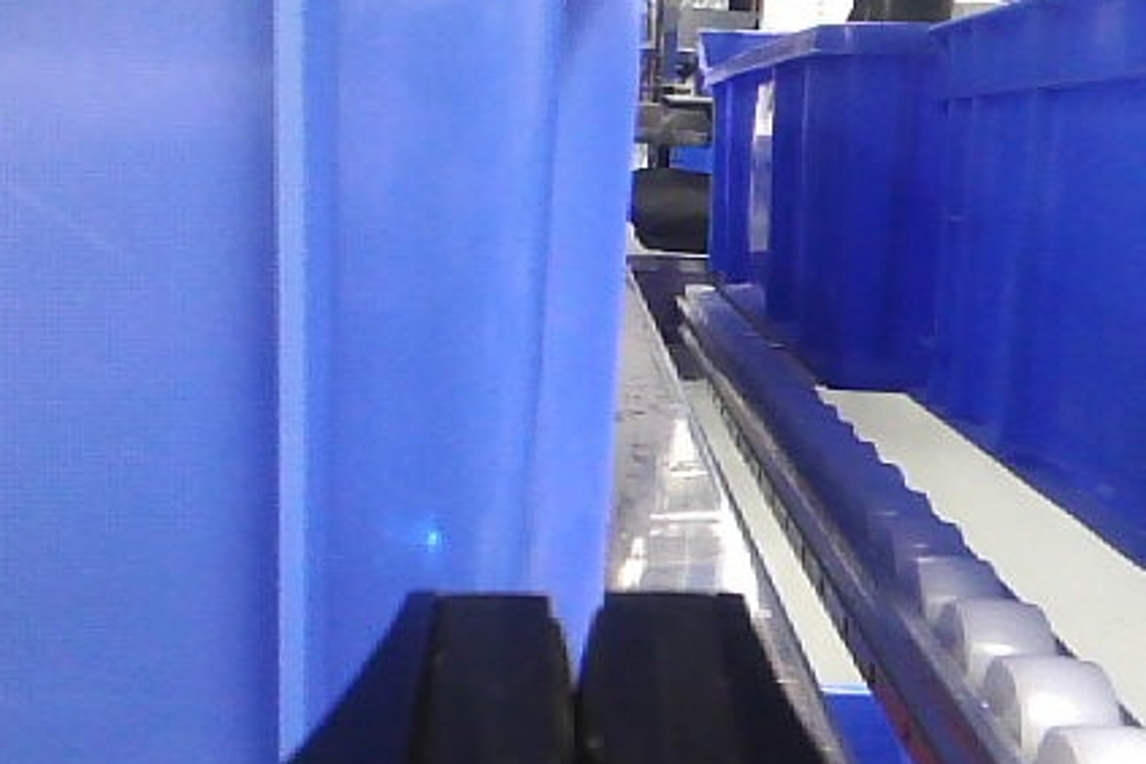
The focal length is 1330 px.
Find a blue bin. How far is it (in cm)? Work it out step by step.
Position in the image: (838, 220)
Edges: (822, 28), (822, 380)
Apparent span = 380 - 28 = 352 px
Actual span: about 17.4 cm
Distance = focal length * actual span / apparent span = 1330 * 17.4 / 352 = 65.7 cm
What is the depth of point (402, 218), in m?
0.175
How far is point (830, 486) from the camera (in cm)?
49.7
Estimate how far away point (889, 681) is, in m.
0.392
